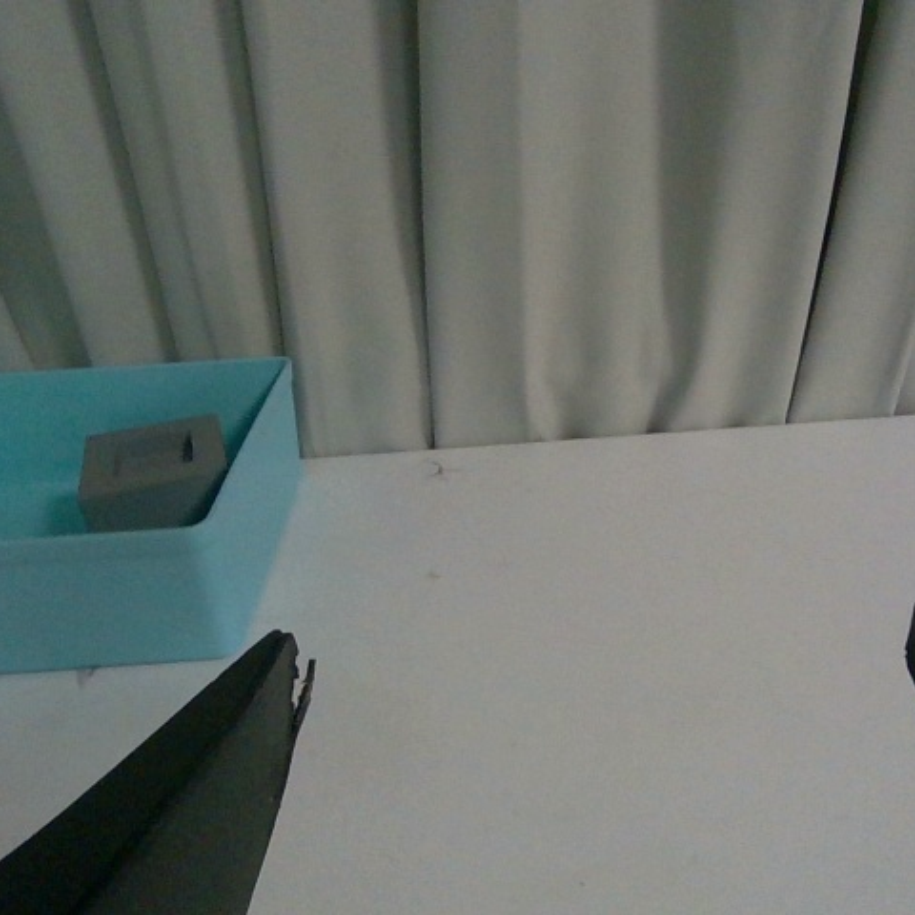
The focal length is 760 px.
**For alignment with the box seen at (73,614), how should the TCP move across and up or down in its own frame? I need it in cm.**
25.7 centimeters left and 21.6 centimeters down

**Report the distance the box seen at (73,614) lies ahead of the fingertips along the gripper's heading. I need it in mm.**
250 millimeters

